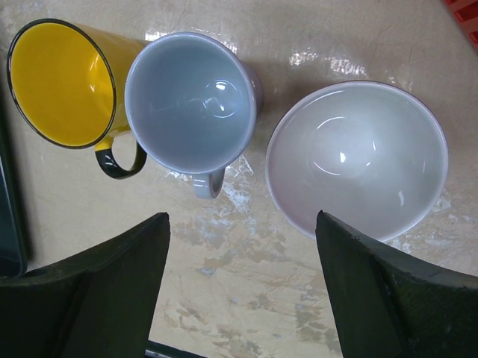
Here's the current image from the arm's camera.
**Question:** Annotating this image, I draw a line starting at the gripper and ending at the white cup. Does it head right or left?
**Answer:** right

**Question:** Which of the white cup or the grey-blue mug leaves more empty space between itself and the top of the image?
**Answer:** the white cup

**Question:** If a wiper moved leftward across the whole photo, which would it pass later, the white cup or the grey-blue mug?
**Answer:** the grey-blue mug

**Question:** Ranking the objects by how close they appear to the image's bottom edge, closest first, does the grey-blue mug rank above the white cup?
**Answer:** no

